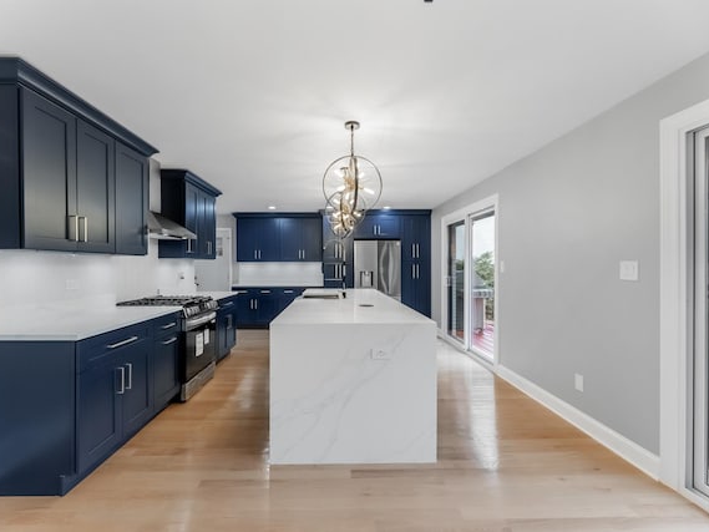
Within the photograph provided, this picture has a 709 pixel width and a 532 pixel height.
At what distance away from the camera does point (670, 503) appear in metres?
2.14

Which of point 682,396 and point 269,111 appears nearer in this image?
point 682,396

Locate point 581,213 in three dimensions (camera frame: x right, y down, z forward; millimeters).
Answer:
(1738, -402, 3137)

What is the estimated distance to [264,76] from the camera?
7.57 feet

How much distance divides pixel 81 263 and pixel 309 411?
2.22 meters

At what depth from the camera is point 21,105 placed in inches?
85.7

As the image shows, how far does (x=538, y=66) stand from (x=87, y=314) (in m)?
3.43

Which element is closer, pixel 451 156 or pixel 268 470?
pixel 268 470

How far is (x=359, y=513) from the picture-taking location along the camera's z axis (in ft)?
6.64

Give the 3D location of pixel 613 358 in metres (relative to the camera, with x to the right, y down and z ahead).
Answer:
(1.75, 0.62, 2.77)

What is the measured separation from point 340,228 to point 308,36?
6.75 feet

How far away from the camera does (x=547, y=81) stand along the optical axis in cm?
240

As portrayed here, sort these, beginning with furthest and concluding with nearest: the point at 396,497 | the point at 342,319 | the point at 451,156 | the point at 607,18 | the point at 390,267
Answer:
the point at 390,267 → the point at 451,156 → the point at 342,319 → the point at 396,497 → the point at 607,18

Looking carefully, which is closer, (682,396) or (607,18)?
(607,18)

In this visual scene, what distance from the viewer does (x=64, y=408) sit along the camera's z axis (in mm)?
2154

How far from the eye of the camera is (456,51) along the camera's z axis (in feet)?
6.72

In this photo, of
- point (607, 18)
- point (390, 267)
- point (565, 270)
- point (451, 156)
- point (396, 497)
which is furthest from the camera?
point (390, 267)

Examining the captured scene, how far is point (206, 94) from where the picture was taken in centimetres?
253

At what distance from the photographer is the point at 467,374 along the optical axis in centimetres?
465

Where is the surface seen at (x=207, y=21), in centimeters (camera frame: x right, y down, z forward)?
(-66, -109, 179)

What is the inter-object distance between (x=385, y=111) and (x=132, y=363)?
8.16 ft

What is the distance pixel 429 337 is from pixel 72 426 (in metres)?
2.07

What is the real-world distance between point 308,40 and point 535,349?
129 inches
